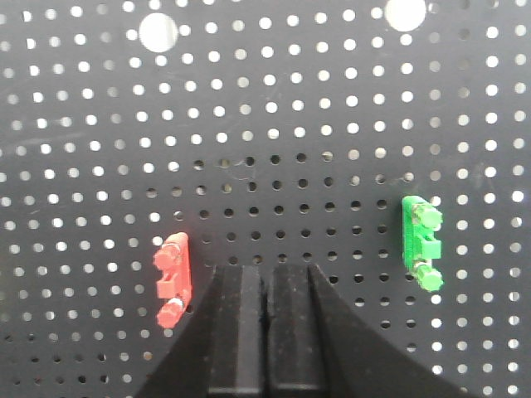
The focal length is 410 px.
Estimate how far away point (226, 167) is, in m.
0.26
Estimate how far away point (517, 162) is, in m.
0.25
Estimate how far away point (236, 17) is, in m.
0.25
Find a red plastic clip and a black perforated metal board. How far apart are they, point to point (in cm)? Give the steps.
Red plastic clip: pixel (172, 257), depth ≈ 23.5 cm
Black perforated metal board: pixel (274, 138), depth ≈ 25.7 cm
Offset across the image ≈ 9.2 cm
Depth offset = 25.7 − 23.5 = 2.2 cm
Straight-line distance = √(offset across the image² + depth offset²) = √(9.2² + 2.2²) = 9.5 cm
